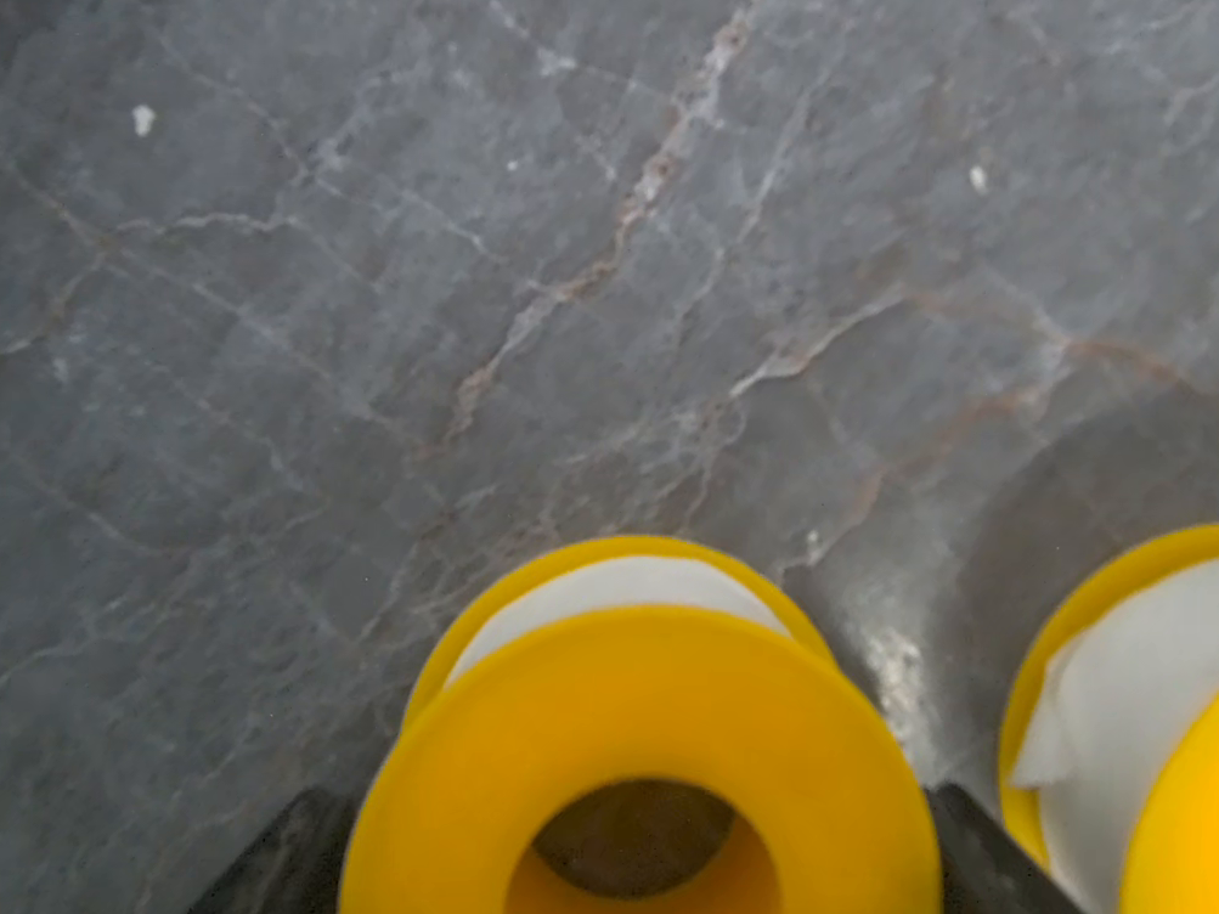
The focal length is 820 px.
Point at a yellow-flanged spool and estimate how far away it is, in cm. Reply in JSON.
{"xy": [823, 891], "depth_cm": 7.4}
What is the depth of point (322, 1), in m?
0.093
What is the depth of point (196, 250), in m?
0.094
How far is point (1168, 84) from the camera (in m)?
0.099
